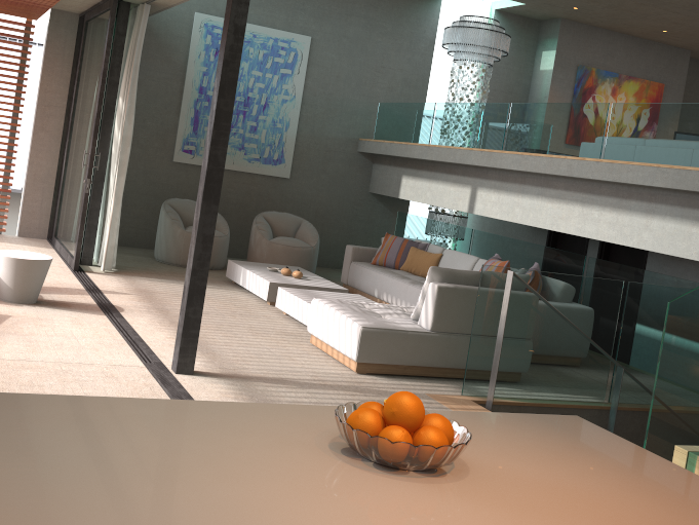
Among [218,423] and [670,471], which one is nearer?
[218,423]

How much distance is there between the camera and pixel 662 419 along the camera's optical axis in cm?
478

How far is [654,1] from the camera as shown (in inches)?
468

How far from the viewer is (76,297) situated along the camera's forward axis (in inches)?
323

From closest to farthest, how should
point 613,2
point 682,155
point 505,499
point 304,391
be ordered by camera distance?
point 505,499 < point 304,391 < point 682,155 < point 613,2

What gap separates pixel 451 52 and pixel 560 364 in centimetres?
768

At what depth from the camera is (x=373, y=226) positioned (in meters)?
13.7

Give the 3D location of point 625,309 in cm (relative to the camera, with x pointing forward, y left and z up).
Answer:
(734, -219, -37)

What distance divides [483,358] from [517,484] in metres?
4.81

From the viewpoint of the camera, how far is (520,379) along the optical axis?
7022 millimetres

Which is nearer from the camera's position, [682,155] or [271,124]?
[682,155]

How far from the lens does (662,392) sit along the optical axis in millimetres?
4749

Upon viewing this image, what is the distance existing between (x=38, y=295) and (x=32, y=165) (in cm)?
437

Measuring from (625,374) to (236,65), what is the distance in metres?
3.99

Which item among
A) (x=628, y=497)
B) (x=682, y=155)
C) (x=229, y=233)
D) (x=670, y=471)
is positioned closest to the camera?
(x=628, y=497)

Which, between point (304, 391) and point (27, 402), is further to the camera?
point (304, 391)

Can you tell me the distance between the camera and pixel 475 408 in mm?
6503

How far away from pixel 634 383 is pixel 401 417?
5.92 m

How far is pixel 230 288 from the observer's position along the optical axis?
1008cm

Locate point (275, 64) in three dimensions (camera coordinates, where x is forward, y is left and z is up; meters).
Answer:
(12.61, 1.04, 2.79)

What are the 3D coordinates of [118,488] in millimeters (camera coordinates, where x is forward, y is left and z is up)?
(1669, 420, -409)

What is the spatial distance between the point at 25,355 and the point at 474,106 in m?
6.72

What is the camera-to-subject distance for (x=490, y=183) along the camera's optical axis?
10.7 m
